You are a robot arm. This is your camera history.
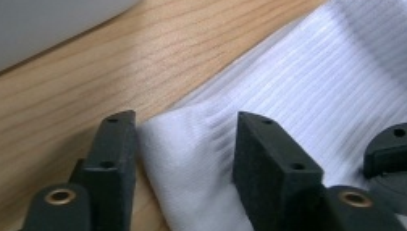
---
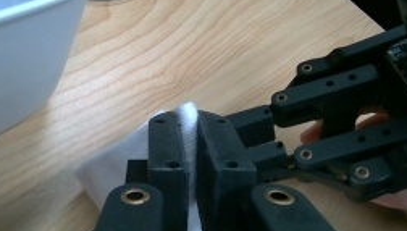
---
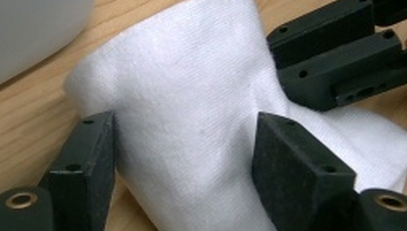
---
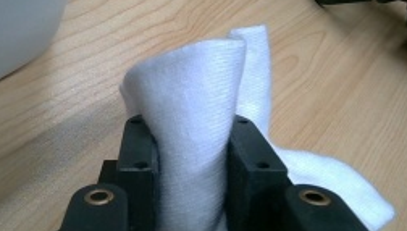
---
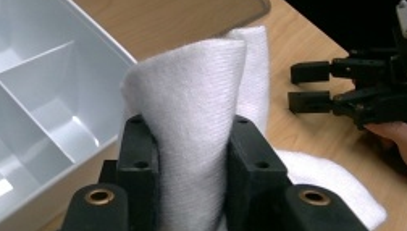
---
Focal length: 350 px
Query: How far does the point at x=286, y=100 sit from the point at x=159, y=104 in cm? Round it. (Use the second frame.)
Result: around 11 centimeters
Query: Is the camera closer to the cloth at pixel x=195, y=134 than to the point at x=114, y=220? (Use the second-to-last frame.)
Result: no
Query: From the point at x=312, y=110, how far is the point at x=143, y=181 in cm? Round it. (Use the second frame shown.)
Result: around 18 centimeters
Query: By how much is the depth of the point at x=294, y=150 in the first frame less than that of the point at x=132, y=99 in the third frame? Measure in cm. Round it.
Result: 4 centimeters
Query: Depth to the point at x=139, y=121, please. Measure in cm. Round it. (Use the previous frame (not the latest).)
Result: around 11 centimeters
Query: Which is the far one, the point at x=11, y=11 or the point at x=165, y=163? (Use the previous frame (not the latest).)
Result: the point at x=11, y=11
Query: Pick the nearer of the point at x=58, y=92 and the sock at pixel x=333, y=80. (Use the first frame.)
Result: the point at x=58, y=92
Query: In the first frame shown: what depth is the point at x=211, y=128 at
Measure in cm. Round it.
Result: around 16 centimeters
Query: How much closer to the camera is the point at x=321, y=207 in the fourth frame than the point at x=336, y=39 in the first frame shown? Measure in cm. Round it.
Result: 15 centimeters
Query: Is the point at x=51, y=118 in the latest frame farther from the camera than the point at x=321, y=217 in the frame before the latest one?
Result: yes
